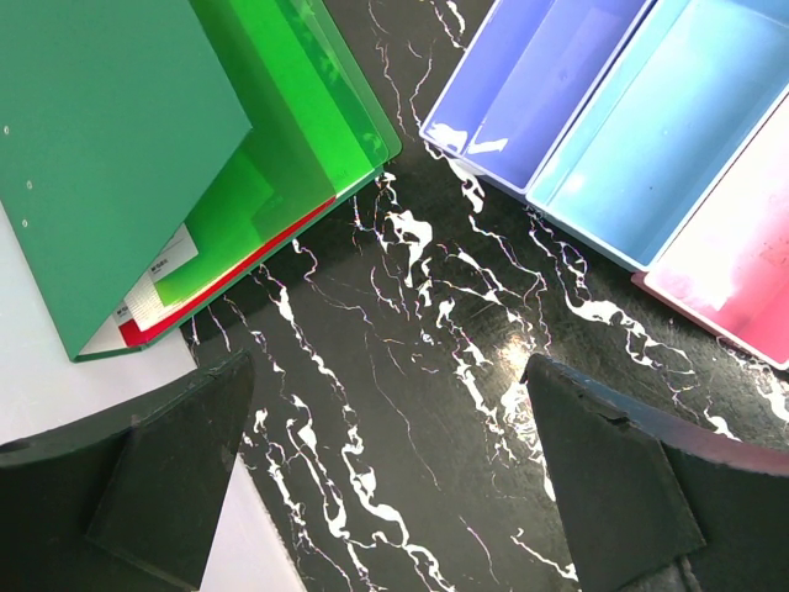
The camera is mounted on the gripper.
So in this frame, is the pink container at (x=721, y=271) off to the right or the left of the gripper? Answer: right
Is the gap between the gripper fingertips and the light blue container at (x=697, y=79) larger than 200 mm, measured in a straight line? Answer: yes
Judging by the image, which way, down or up, should the pink container at (x=721, y=271) go to reach the light blue container at (x=697, y=79)? Answer: up
With a forward move of 300 mm, do the fingertips end up short of where they'd be level with the pink container at (x=721, y=271)? Answer: no
